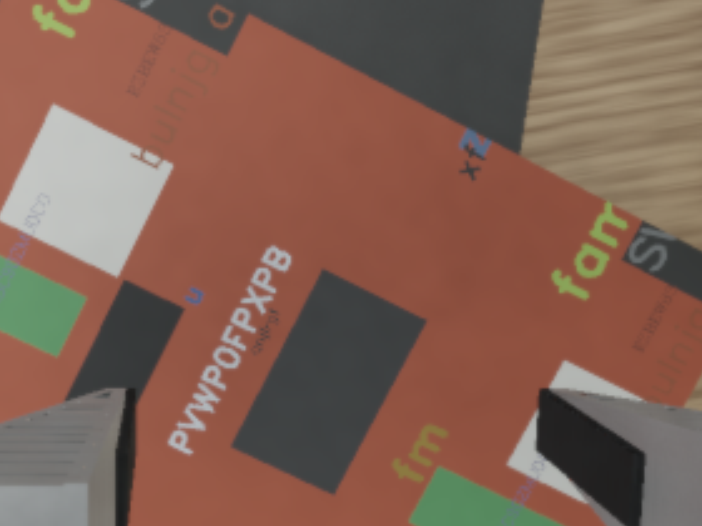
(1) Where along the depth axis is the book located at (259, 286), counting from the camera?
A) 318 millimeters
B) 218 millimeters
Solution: B) 218 millimeters
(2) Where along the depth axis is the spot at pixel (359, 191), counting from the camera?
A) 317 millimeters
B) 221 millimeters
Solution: B) 221 millimeters
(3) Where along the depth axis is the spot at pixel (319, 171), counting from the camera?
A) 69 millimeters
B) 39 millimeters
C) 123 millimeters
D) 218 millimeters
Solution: D) 218 millimeters
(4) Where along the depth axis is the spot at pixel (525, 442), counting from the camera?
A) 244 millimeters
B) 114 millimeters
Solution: A) 244 millimeters
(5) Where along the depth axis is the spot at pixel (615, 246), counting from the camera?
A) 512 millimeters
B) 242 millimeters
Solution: B) 242 millimeters
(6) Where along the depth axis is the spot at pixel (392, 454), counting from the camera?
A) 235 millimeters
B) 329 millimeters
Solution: A) 235 millimeters
